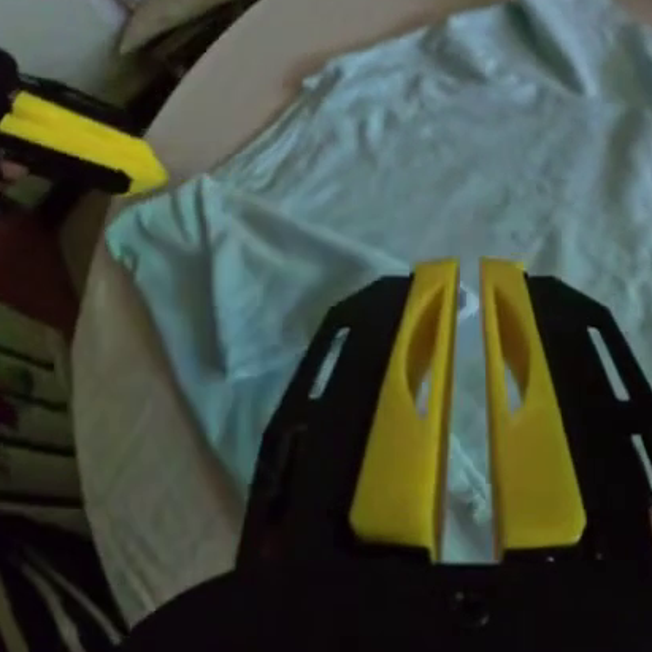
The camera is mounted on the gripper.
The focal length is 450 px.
Input: Which one is more in the foreground, pixel (609,427) or pixel (456,141)?
[1] pixel (609,427) [2] pixel (456,141)
Output: [1] pixel (609,427)
Input: From this vantage point, how far off is pixel (164,18)?
[1] 115.3 centimeters [2] 70.9 centimeters [3] 43.6 centimeters
Output: [1] 115.3 centimeters
Input: How distant is pixel (384,61) from pixel (627,76)?
[1] 18.0 centimeters [2] 36.5 centimeters
Output: [1] 18.0 centimeters
Input: Which lies at a shorter distance from the camera: pixel (530,311) or pixel (627,76)?
[1] pixel (627,76) [2] pixel (530,311)
Output: [2] pixel (530,311)
Input: the depth at pixel (111,2)?
[1] 84.7 centimeters [2] 130.0 centimeters [3] 55.1 centimeters [4] 35.9 centimeters
Output: [2] 130.0 centimeters
Input: Find the depth of pixel (384,61).
[1] 57.8 centimeters [2] 111.2 centimeters [3] 30.0 centimeters
Output: [3] 30.0 centimeters
Input: What's the length of the vector from pixel (609,427) to pixel (164,18)?
[1] 278.4 centimeters [2] 504.2 centimeters [3] 153.7 centimeters [4] 84.8 centimeters
Output: [3] 153.7 centimeters
